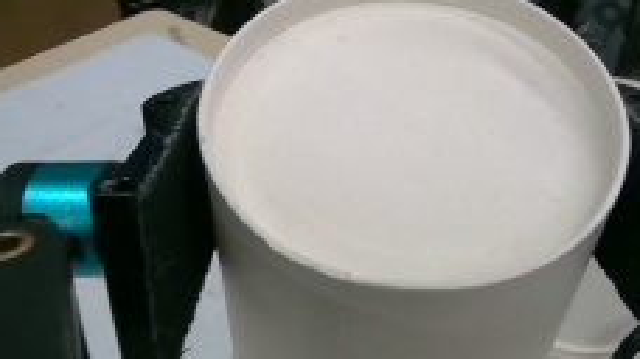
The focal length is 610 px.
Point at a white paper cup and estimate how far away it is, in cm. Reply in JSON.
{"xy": [416, 133], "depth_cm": 8.9}
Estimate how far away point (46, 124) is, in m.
0.56
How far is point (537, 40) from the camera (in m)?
0.10
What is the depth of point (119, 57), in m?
0.67
